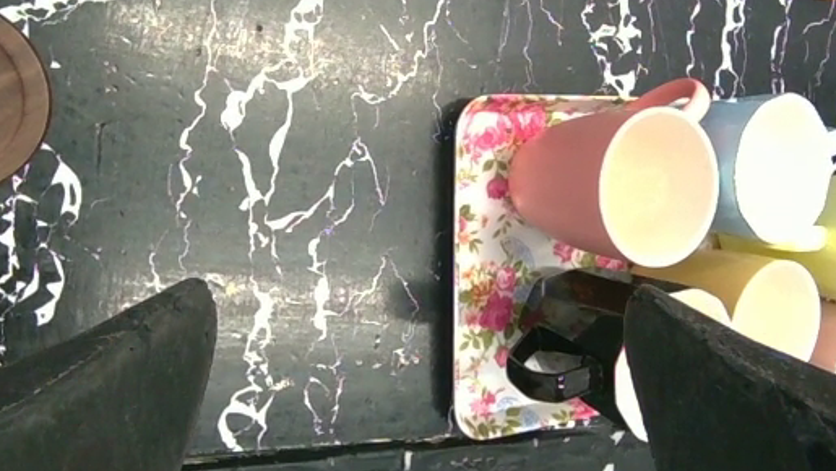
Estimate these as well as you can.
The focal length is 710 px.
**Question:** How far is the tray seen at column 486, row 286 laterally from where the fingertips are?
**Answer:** right by 4cm

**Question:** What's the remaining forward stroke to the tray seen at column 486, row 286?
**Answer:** 16cm

